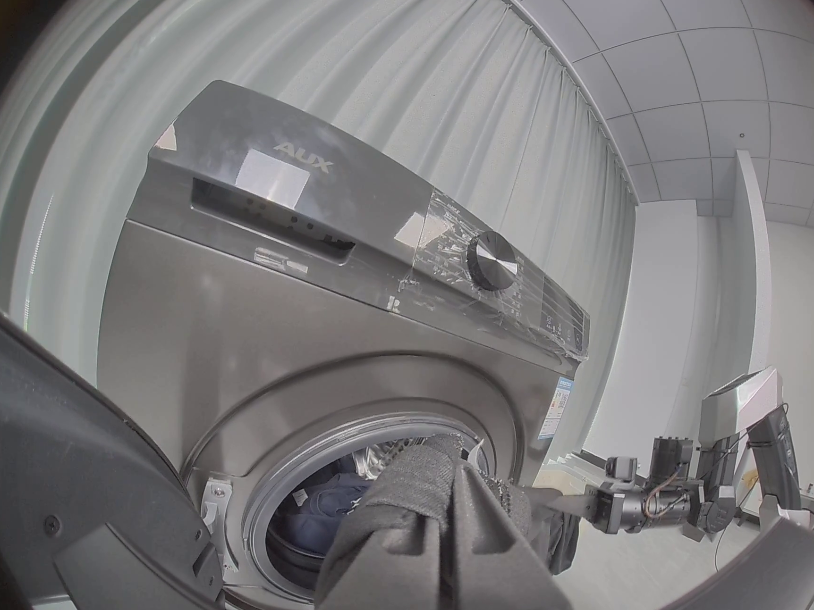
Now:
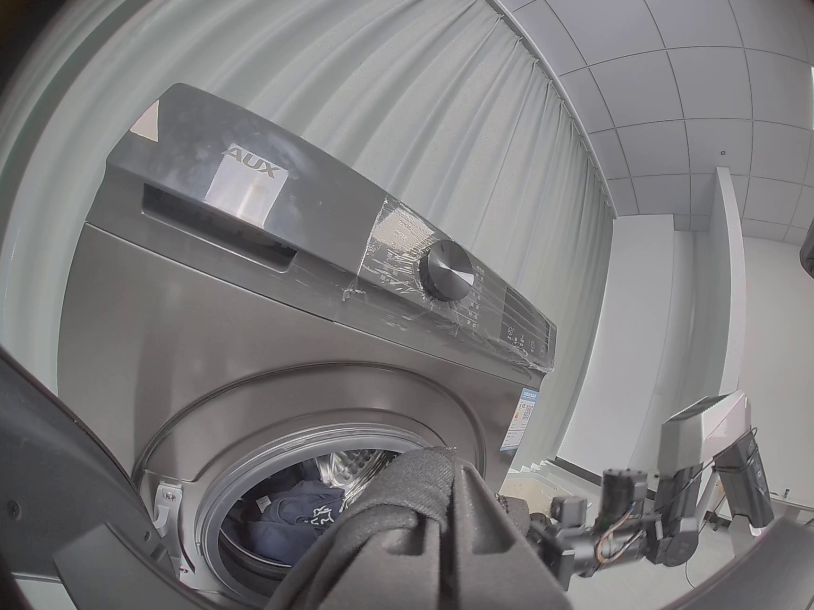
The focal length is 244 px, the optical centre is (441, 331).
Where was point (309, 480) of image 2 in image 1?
[345, 473]
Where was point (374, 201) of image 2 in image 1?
[424, 194]
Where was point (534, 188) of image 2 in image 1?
[556, 177]
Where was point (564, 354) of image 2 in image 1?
[590, 345]
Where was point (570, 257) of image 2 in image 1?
[594, 246]
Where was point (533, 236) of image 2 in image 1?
[557, 225]
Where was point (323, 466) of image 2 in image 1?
[358, 459]
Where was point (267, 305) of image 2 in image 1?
[325, 298]
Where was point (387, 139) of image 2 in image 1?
[408, 135]
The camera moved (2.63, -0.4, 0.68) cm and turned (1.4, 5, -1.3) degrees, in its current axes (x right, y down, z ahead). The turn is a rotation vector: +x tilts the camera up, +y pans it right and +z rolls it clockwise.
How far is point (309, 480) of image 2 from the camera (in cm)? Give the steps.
Same point in image 1: (345, 473)
Lens distortion: too large to triangulate
Depth ≈ 44.8 cm
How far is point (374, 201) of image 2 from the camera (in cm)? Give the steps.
Same point in image 1: (424, 194)
Lens distortion: too large to triangulate
Depth ≈ 19.1 cm
